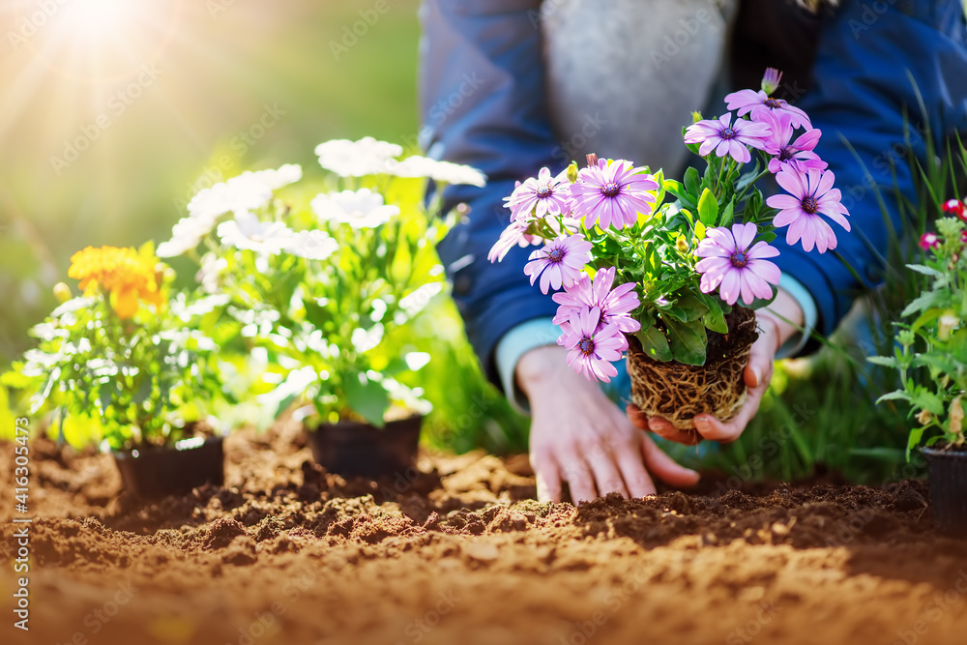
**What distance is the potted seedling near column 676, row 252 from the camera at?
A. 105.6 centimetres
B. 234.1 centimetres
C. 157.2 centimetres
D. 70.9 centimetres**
D

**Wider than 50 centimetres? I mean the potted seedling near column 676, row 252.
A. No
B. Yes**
A

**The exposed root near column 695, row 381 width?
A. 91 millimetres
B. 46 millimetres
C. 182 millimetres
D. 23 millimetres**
A

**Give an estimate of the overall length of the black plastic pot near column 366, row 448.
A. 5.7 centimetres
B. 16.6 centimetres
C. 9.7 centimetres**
C

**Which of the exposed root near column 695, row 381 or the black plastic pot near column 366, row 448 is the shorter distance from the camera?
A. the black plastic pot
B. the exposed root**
B

